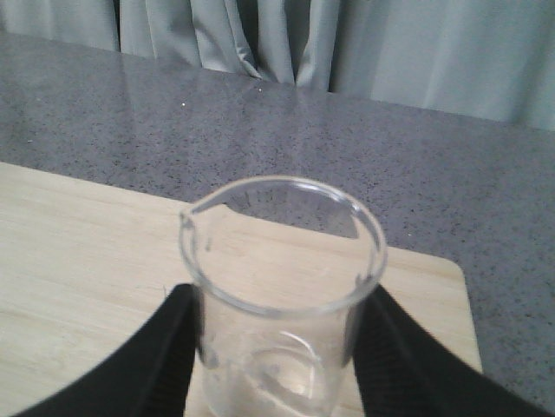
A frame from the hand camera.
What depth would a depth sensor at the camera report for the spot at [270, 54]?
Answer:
0.508 m
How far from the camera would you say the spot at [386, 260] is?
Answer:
0.149 m
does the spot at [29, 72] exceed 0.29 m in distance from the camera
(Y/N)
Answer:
Y
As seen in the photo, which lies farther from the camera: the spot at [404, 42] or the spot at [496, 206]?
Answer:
the spot at [404, 42]
